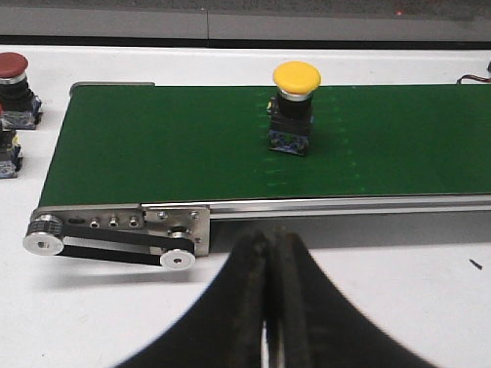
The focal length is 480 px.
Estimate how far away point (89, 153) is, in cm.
40.4
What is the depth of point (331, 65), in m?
0.650
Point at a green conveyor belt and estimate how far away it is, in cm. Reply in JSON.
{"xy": [137, 143], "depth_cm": 41.7}
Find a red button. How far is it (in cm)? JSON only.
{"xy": [5, 64], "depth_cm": 46.9}
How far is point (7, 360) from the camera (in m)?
0.350
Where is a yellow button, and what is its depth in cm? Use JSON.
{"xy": [296, 77], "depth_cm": 38.7}
